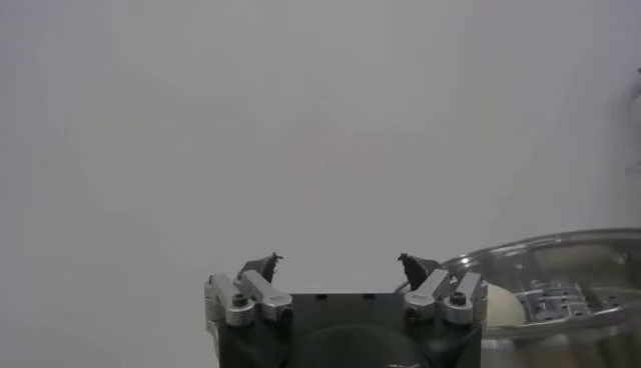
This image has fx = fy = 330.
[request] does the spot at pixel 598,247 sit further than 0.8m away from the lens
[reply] no
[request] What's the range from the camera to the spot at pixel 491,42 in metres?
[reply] about 0.798m
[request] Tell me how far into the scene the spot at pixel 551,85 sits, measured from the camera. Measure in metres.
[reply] about 0.833m
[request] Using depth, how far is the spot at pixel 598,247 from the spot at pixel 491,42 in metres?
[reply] about 0.585m
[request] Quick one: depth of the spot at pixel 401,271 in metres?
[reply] about 0.688m
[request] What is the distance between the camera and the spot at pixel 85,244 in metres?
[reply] about 0.632m
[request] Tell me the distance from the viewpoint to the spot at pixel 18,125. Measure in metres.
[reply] about 0.624m
